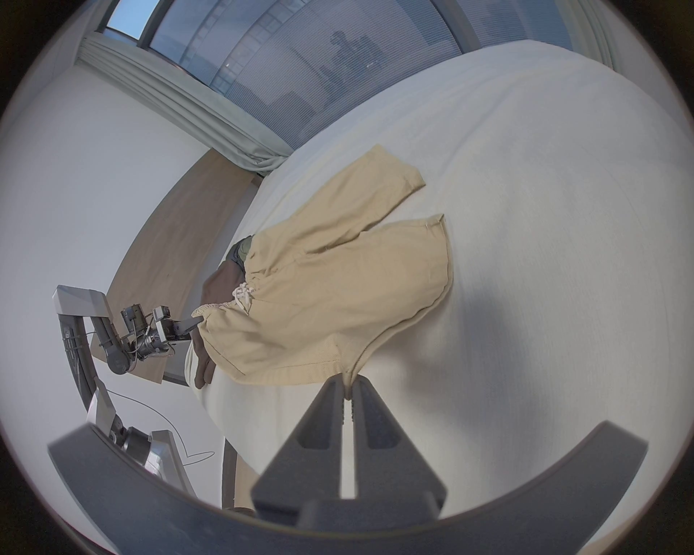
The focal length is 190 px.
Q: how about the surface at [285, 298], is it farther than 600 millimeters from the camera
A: no
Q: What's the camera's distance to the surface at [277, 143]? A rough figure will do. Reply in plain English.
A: I'd say 1070 millimeters.
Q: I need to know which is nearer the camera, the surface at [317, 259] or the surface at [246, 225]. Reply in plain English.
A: Pretty sure it's the surface at [317, 259].
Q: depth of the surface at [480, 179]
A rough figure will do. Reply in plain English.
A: Maybe 184 millimeters.
